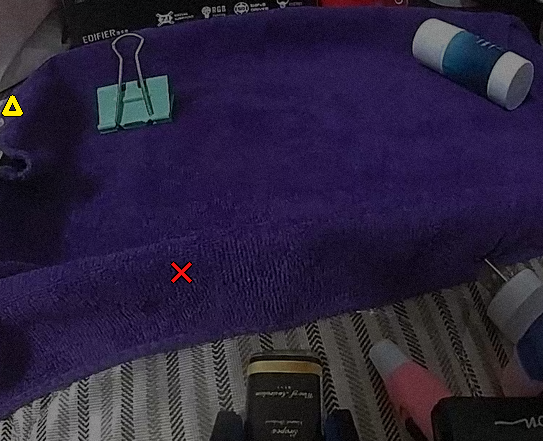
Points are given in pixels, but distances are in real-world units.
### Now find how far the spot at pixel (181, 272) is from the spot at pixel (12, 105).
17.9 cm

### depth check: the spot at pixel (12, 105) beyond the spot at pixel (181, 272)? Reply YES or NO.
YES

